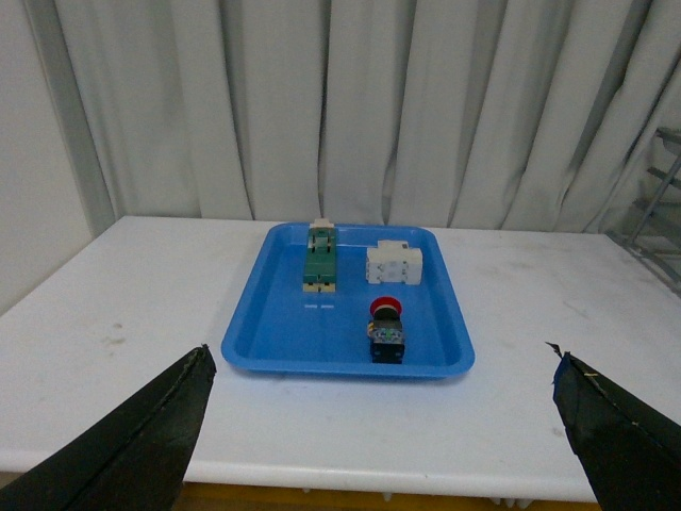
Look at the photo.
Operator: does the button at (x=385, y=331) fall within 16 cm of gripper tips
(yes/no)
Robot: No.
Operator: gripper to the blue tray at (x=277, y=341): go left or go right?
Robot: Confirmed: left.
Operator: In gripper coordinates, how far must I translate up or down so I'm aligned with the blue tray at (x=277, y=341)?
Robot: It's 25.5 cm down in the gripper's frame.
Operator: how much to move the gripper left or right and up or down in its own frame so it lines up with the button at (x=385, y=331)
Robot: It's 4.1 cm right and 22.5 cm down in the gripper's frame.
